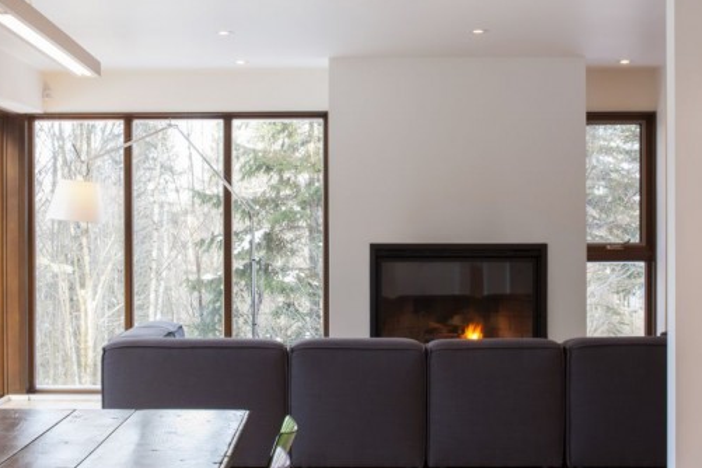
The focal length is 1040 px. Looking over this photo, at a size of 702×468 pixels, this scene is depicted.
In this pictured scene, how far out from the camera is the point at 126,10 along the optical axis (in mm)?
5881

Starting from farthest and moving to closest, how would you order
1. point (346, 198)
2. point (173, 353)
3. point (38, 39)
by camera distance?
point (346, 198) → point (173, 353) → point (38, 39)

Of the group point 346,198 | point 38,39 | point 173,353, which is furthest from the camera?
point 346,198

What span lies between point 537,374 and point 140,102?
14.3 feet

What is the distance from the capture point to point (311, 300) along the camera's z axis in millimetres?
8543

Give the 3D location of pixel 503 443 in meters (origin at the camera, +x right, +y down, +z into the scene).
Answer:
(0.81, 1.12, 5.55)

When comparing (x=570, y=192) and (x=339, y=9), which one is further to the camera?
(x=570, y=192)

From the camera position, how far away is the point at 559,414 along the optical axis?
556 cm

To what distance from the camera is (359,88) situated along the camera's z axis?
7.78 m

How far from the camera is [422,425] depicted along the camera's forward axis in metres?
5.54

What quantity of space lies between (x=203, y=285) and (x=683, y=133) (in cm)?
459

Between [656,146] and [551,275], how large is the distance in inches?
66.7

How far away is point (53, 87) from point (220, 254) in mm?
1933

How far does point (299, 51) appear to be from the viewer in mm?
7465

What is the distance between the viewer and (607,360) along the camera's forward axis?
217 inches

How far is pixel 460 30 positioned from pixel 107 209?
135 inches

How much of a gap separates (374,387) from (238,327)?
323cm

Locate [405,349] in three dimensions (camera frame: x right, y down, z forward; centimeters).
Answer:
(29, 61, 549)

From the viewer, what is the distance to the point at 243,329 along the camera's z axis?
8517 mm

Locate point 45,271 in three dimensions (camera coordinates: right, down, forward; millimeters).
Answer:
(-2521, 306, 8426)

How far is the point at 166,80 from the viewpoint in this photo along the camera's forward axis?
8.40m

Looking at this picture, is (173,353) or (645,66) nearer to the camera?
(173,353)

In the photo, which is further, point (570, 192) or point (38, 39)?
point (570, 192)
